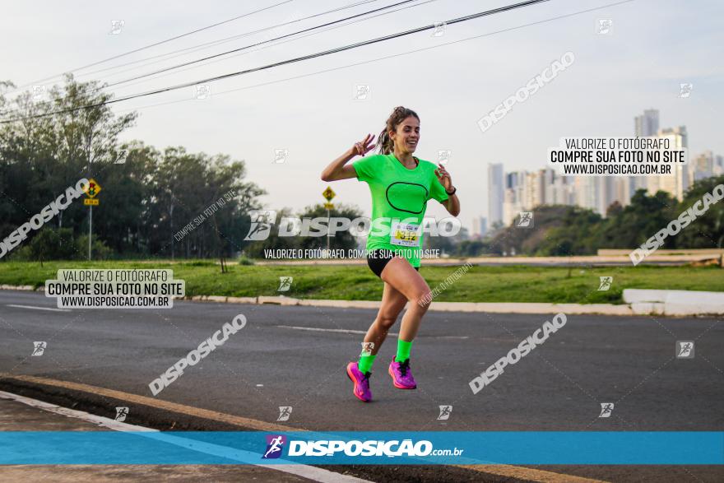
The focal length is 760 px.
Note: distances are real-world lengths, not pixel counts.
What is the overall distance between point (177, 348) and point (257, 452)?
18.1 ft

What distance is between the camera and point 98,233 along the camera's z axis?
50500 mm

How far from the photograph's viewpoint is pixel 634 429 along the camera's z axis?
16.4ft

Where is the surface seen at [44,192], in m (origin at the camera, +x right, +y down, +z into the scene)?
(-22.67, -3.52, 53.91)

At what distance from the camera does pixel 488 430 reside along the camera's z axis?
4.96m

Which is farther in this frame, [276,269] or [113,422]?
[276,269]

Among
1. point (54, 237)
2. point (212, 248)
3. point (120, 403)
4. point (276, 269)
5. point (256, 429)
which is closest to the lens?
point (256, 429)

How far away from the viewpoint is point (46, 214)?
49812mm

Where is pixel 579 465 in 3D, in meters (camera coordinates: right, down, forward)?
(1.19, 1.22, 4.13)

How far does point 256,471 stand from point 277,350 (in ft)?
18.1

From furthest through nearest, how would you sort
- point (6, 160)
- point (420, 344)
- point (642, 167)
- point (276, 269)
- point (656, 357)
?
point (6, 160) → point (276, 269) → point (642, 167) → point (420, 344) → point (656, 357)

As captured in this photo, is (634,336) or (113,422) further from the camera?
(634,336)

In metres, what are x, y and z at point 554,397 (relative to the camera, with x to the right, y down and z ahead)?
(1.57, 1.27, 6.17)

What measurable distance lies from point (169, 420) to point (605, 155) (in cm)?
1201

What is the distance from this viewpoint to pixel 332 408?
5707mm

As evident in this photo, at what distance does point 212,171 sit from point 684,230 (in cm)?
3629

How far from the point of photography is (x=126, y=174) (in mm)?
57250

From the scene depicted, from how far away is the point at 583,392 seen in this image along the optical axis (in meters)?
6.38

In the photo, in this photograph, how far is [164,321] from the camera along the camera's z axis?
13.5 meters

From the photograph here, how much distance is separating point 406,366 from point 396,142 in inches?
65.0

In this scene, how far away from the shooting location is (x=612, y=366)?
7.83 meters

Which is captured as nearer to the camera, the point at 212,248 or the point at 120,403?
the point at 120,403

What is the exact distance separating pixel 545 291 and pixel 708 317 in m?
4.50
